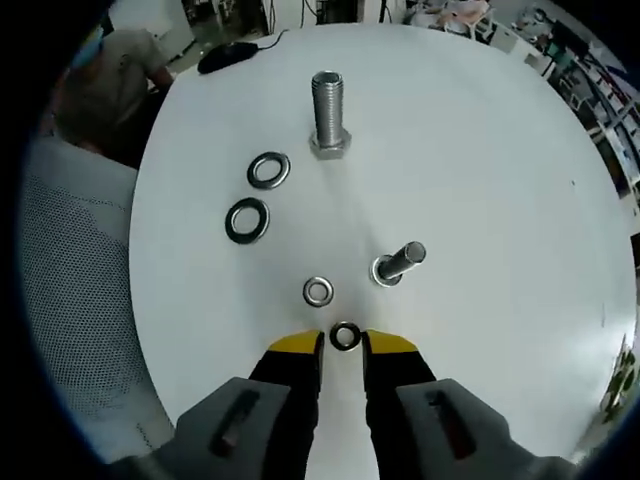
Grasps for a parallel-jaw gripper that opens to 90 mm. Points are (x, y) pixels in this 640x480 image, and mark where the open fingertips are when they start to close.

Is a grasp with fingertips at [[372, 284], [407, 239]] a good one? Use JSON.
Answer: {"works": true}

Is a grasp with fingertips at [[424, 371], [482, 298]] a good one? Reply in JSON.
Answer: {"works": false, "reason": "misses"}

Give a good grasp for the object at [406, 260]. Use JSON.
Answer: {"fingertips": [[353, 292], [432, 242]]}

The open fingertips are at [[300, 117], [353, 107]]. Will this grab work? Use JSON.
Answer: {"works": true}

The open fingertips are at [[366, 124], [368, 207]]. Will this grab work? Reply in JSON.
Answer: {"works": false, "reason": "misses"}

